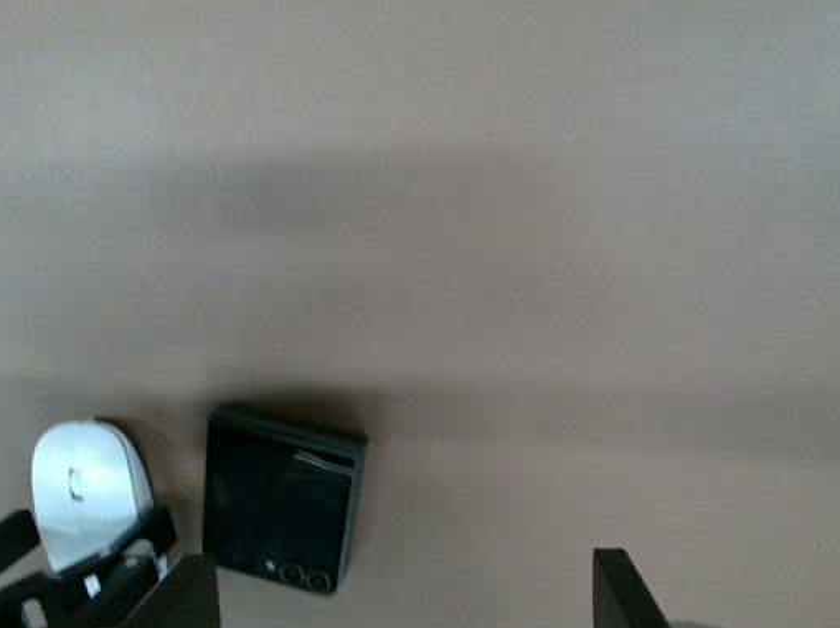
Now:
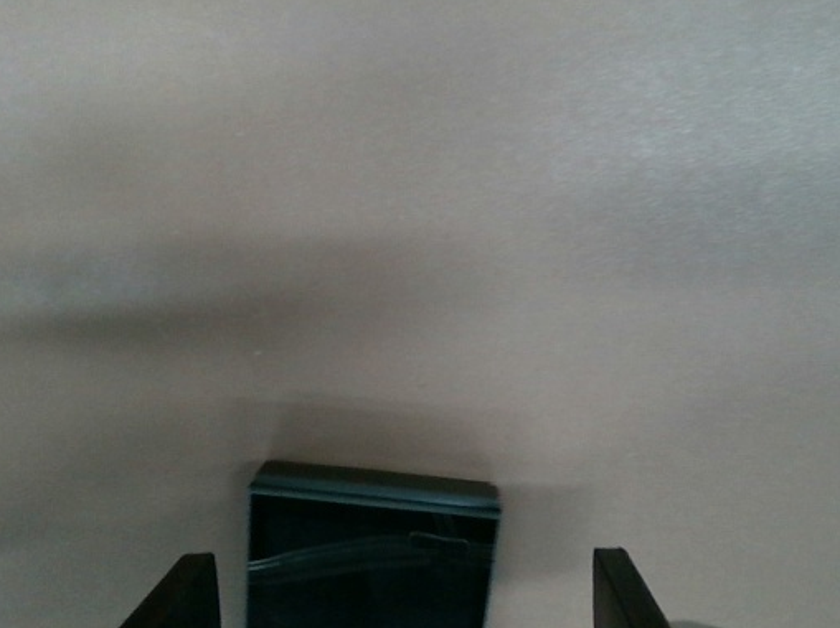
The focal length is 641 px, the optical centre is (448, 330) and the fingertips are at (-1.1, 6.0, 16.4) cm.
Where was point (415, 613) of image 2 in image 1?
[304, 509]
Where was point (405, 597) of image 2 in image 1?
[299, 498]
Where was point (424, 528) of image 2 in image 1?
[314, 458]
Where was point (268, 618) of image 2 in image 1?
[215, 498]
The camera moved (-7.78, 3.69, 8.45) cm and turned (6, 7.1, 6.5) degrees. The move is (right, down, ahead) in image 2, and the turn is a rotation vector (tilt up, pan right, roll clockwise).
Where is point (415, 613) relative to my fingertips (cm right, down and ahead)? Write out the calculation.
Same point in image 1: (304, 509)
Lens distortion: small
Corrected for the turn = (304, 509) rotated by (-6, -7.1, -6.5) degrees = (238, 613)
Disparity in x = 238 - 415 = -177 px
Pixels from centre = 238 - 448 = -210 px
Depth = (focal length · move right - pixels from centre · move ahead) / disparity = (641 · (-7.78) - (-210) · 8.45) / (-177) = (-4986.98 - (-1774.5)) / (-177) = -3212.48 / (-177) = 18.1 cm
Right of the camera = (x - centre x) · depth / focal length = (415 - 448) · 18.1 / 641 = -0.9 cm
Down from the camera = (y - centre y) · depth / focal length = (613 - 330) · 18.1 / 641 = 8.0 cm
From the fingertips = (right, down, depth) - fingertips = (-0.9, 8.0, 18.1) - (-1.1, 6.0, 16.4) = (0.2, 2.0, 1.7) cm
Between the fingers? no
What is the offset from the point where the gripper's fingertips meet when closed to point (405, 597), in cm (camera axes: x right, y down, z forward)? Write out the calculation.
Same point in image 1: (299, 498)
Lens distortion: small
Corrected for the turn = (299, 498) rotated by (-6, -7.1, -6.5) degrees = (231, 602)
Disparity in x = 231 - 405 = -174 px
Pixels from centre = 231 - 448 = -217 px
Depth = (focal length · move right - pixels from centre · move ahead) / disparity = (641 · (-7.78) - (-217) · 8.45) / (-174) = (-4986.98 - (-1833.65)) / (-174) = -3153.33 / (-174) = 18.1 cm
Right of the camera = (x - centre x) · depth / focal length = (405 - 448) · 18.1 / 641 = -1.2 cm
Down from the camera = (y - centre y) · depth / focal length = (597 - 330) · 18.1 / 641 = 7.5 cm
From the fingertips = (right, down, depth) - fingertips = (-1.2, 7.5, 18.1) - (-1.1, 6.0, 16.4) = (-0.1, 1.5, 1.7) cm
Between the fingers? no
